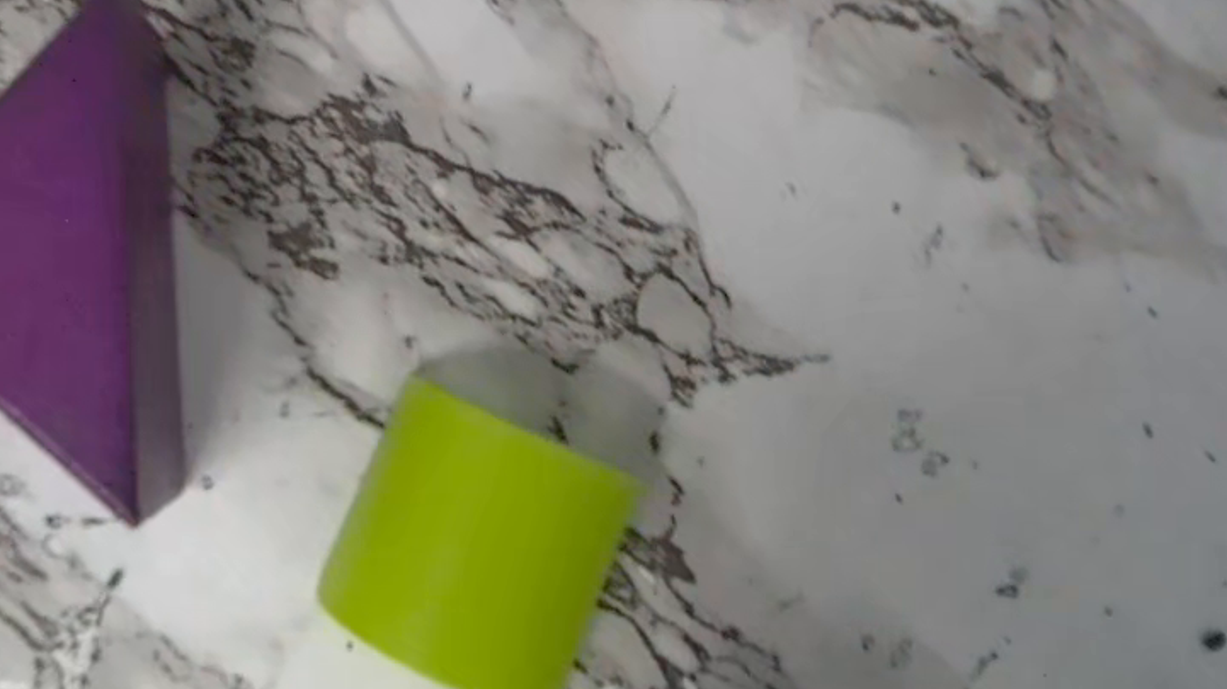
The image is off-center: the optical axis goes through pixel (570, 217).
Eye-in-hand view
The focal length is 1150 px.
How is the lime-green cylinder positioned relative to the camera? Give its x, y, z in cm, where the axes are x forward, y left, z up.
(13.9, 1.0, -3.9)
